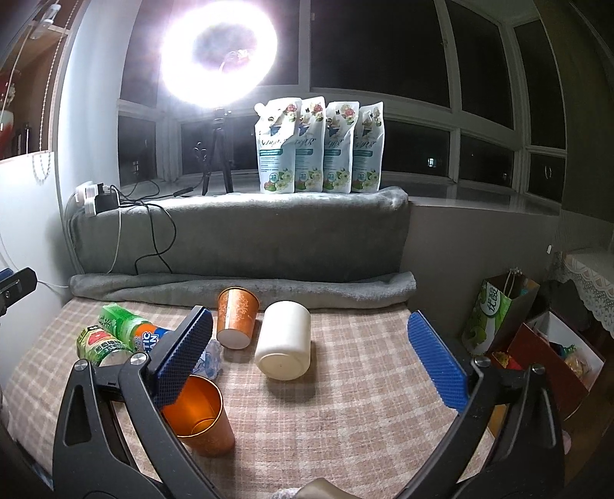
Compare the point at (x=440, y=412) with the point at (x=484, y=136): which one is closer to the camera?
the point at (x=440, y=412)
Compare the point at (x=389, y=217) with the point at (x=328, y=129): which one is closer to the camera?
the point at (x=389, y=217)
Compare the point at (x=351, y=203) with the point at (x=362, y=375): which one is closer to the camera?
the point at (x=362, y=375)
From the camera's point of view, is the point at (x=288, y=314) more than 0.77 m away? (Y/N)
N
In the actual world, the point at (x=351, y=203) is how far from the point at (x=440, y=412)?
around 0.369 m
